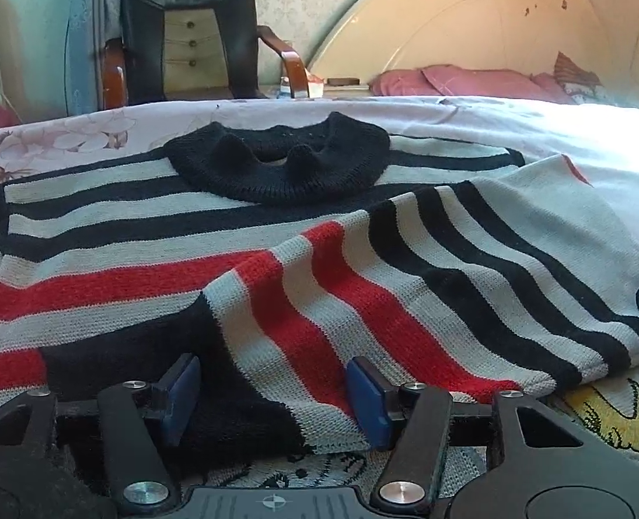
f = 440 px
(1) Point to the black collar. Don't guess: give "missing" if it isn't shown.
Solution: 279,163
(2) Pixel 430,132 nearer to the lens than pixel 317,88? (Y/N)
Solution: Y
(3) Give the pixel coordinates of the small knitted sweater. Don't guess: give "missing" if it isn't shown.
Solution: 133,238
(4) Pick the farther one: pixel 537,16 or the black armchair near 186,33. Don't guess: give "missing" if it isn't shown.
Solution: pixel 537,16
(5) Locate the cream headboard with one point. Don't guess: give "missing" if it isn't shown.
Solution: 479,23
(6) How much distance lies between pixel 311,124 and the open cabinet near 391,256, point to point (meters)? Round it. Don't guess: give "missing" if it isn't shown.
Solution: missing
